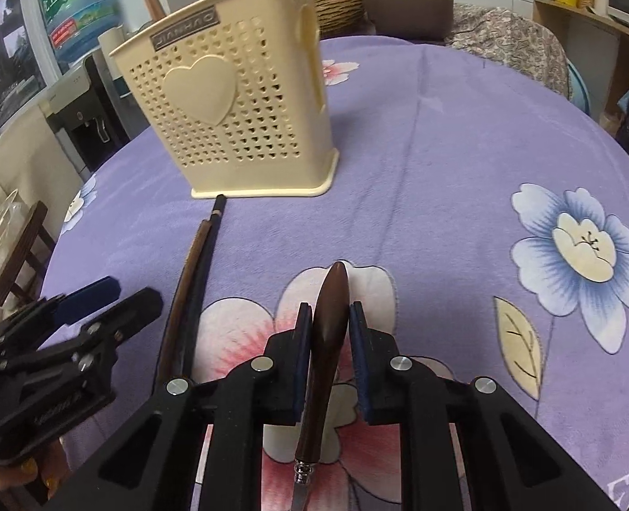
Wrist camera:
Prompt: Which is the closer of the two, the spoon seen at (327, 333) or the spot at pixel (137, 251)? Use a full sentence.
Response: In the depth comparison of the spoon seen at (327, 333) and the spot at pixel (137, 251), the closer one is the spoon seen at (327, 333).

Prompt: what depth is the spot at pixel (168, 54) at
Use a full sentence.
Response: Seen from the camera, the spot at pixel (168, 54) lies at a depth of 12 centimetres.

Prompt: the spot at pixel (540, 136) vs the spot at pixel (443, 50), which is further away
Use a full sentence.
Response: Of the pair the spot at pixel (540, 136) and the spot at pixel (443, 50), the one farther out is the spot at pixel (443, 50).

